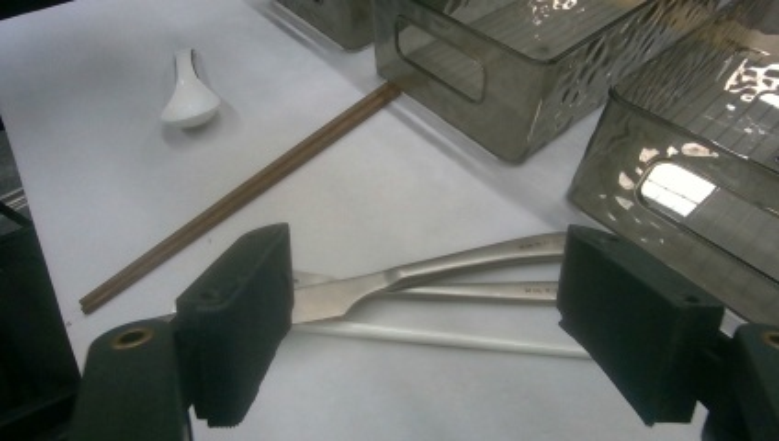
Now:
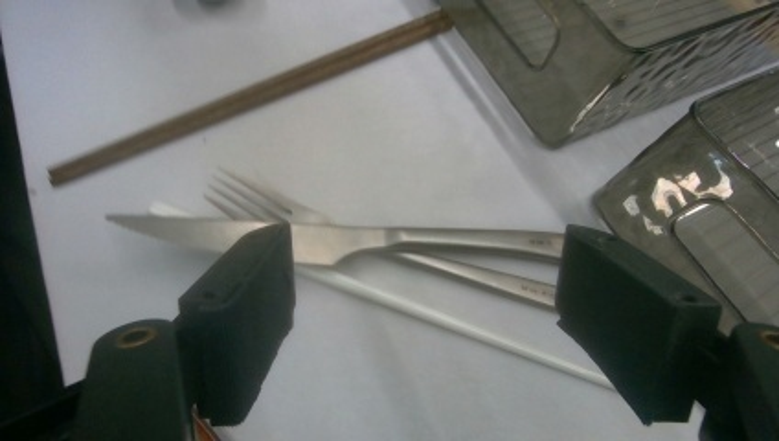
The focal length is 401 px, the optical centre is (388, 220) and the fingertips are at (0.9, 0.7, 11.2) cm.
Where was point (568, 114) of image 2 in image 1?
[520, 132]
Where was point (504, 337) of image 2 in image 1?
[521, 341]
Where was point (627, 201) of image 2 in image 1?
[598, 189]
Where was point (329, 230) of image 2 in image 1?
[334, 286]
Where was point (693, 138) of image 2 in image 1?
[628, 119]
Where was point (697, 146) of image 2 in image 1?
[634, 124]
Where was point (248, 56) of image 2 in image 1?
[233, 162]
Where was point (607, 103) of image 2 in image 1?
[548, 113]
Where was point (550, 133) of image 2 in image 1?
[511, 152]
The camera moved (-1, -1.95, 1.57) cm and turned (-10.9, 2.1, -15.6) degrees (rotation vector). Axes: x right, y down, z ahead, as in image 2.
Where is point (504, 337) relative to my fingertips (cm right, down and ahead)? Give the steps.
Match in image 1: (521, 341)
Lens distortion: small
Without the rotation = (521, 341) rotated by (10.9, -2.1, 15.6) degrees = (474, 289)
Shift in y = 289 - 337 = -48 px
Pixels from centre = 289 - 220 = 69 px
Depth = (focal length * move down - pixels from centre * move ahead) / shift = (401 * (-1.95) - 69 * 1.57) / (-48) = (-781.95 - 108.33) / (-48) = -890.28 / (-48) = 18.5 cm
Right of the camera = (x - centre x) * depth / focal length = (504 - 388) * 18.5 / 401 = 5.4 cm
Down from the camera = (y - centre y) * depth / focal length = (337 - 220) * 18.5 / 401 = 5.4 cm
From the fingertips = (right, down, depth) - fingertips = (5.4, 5.4, 18.5) - (0.9, 0.7, 11.2) = (4.5, 4.7, 7.3) cm
Is that point where the fingertips would close? no
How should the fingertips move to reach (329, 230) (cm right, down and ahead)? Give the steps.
Match in image 1: (334, 286)
Lens distortion: small
Without the rotation = (334, 286) rotated by (10.9, -2.1, 15.6) degrees = (314, 191)
Shift in y = 191 - 230 = -39 px
Pixels from centre = 191 - 220 = -29 px
Depth = (focal length * move down - pixels from centre * move ahead) / shift = (401 * (-1.95) - (-29) * 1.57) / (-39) = (-781.95 - (-45.53)) / (-39) = -736.42 / (-39) = 18.9 cm
Right of the camera = (x - centre x) * depth / focal length = (329 - 388) * 18.9 / 401 = -2.8 cm
Down from the camera = (y - centre y) * depth / focal length = (230 - 220) * 18.9 / 401 = 0.5 cm
From the fingertips = (right, down, depth) - fingertips = (-2.8, 0.5, 18.9) - (0.9, 0.7, 11.2) = (-3.7, -0.2, 7.7) cm
Is that point where the fingertips would close? no
